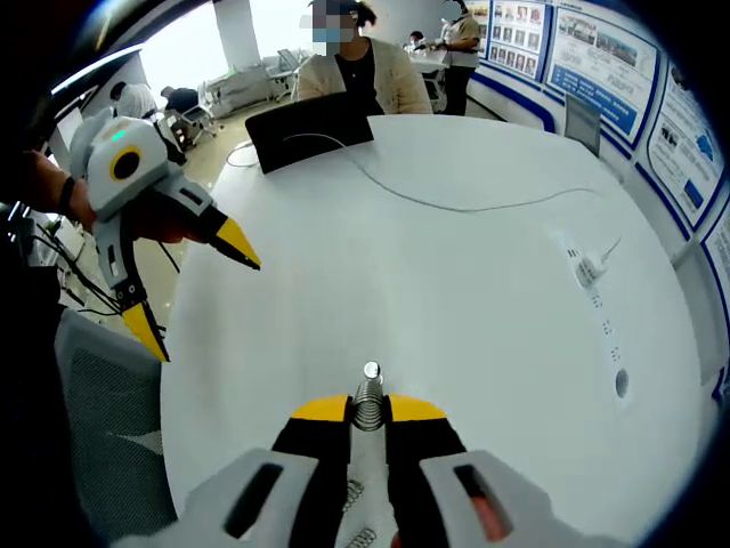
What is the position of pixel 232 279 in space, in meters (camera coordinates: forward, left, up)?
(0.269, 0.174, 0.005)

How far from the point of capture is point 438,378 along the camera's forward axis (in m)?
0.20

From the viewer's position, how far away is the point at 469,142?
42.4cm

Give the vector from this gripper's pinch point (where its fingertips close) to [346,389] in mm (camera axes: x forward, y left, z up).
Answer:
(77, 25, -35)

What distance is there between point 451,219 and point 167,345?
416mm

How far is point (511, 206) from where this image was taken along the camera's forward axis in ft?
1.04

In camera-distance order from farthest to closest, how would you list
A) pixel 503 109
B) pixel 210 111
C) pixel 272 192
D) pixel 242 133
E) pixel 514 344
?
pixel 210 111, pixel 242 133, pixel 503 109, pixel 272 192, pixel 514 344

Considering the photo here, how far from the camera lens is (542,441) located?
15.6 centimetres

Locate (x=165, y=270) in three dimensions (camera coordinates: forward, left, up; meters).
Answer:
(1.200, 1.387, 0.089)

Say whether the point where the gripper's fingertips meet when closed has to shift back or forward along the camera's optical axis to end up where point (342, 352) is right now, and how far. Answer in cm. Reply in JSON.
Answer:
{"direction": "forward", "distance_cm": 9.5}

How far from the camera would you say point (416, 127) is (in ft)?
1.51

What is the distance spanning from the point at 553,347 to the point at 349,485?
0.828ft

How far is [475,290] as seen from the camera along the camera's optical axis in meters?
0.25

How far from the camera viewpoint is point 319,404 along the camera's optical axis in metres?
0.09

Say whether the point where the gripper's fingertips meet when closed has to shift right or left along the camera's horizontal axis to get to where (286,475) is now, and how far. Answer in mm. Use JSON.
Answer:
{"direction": "left", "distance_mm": 26}

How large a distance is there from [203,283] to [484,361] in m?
0.35

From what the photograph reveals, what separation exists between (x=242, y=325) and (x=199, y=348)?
0.07m

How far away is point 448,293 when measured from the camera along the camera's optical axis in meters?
0.25

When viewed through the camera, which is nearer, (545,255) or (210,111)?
(545,255)

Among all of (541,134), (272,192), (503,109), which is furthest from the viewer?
(503,109)

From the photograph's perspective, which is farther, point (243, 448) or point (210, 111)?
point (210, 111)

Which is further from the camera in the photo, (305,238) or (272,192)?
(272,192)

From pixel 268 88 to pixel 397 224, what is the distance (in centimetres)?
420.9

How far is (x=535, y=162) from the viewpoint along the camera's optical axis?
0.40 meters

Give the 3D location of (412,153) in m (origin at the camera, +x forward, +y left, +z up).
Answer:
(0.392, -0.078, 0.238)

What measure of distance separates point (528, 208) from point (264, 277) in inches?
15.87

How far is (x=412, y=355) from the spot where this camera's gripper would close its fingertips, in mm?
98
